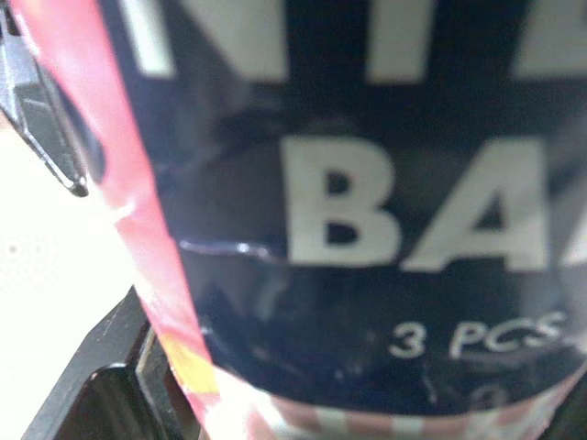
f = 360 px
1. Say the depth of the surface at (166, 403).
Depth: 2.5 inches.
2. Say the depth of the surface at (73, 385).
Depth: 2.2 inches.
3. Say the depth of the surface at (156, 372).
Depth: 2.4 inches.
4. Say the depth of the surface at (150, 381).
Depth: 2.4 inches.
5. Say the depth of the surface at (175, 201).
Depth: 2.3 inches.
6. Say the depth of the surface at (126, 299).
Depth: 2.7 inches.
